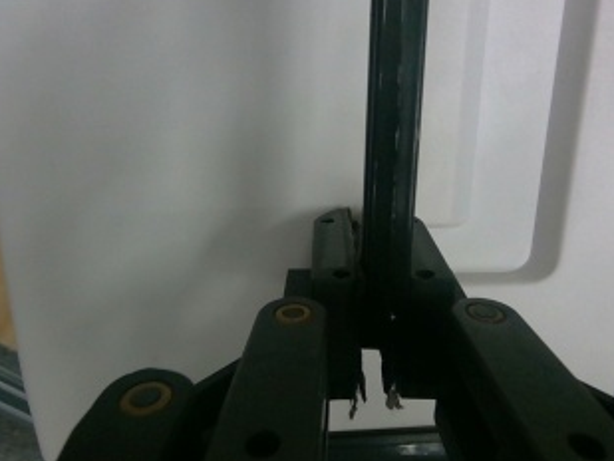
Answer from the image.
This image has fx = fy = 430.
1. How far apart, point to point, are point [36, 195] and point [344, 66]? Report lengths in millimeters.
About 102 millimeters
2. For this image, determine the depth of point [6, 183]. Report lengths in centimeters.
About 13.3 centimeters
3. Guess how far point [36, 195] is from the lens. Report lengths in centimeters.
About 13.4 centimeters
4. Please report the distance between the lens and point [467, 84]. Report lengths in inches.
About 5.3 inches
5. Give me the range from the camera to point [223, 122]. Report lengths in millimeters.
About 132 millimeters
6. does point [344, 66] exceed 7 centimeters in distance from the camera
Yes
